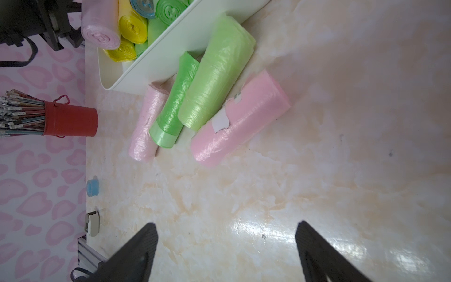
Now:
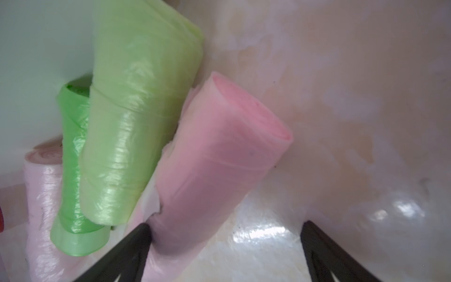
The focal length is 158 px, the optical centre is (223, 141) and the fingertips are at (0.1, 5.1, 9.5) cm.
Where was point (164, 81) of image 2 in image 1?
[233, 57]
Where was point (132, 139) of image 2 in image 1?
[214, 84]
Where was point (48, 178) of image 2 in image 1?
[158, 99]
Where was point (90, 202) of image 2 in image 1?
[185, 111]
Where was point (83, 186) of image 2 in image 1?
[184, 102]
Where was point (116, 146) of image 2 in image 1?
[207, 85]
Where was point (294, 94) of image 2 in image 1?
[296, 84]
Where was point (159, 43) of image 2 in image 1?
[236, 42]
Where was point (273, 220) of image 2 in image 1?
[268, 147]
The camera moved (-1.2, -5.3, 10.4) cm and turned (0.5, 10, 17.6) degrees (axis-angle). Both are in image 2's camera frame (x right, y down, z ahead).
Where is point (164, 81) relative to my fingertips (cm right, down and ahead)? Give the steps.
In image 1: (233, 57)
Lens distortion: small, but non-square pixels can throw off triangulation
Depth ≈ 8.8 cm
Right of the camera ≈ -3.3 cm
Down from the camera ≈ -3.1 cm
From the fingertips = (right, down, depth) - fingertips = (-3.3, -3.1, 8.8) - (0.1, 5.1, 9.5) = (-3.4, -8.2, -0.7) cm
Between the fingers? no
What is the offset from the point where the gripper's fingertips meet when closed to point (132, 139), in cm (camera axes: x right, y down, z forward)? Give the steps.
In image 1: (214, 84)
Lens distortion: small, but non-square pixels can throw off triangulation
Depth ≈ 9.0 cm
Right of the camera = (x - centre x) × depth / focal length = (132 - 223) × 9.0 / 158 = -5.2 cm
Down from the camera = (y - centre y) × depth / focal length = (139 - 141) × 9.0 / 158 = -0.1 cm
From the fingertips = (right, down, depth) - fingertips = (-5.2, -0.1, 9.0) - (0.1, 5.1, 9.5) = (-5.3, -5.2, -0.5) cm
Between the fingers? no
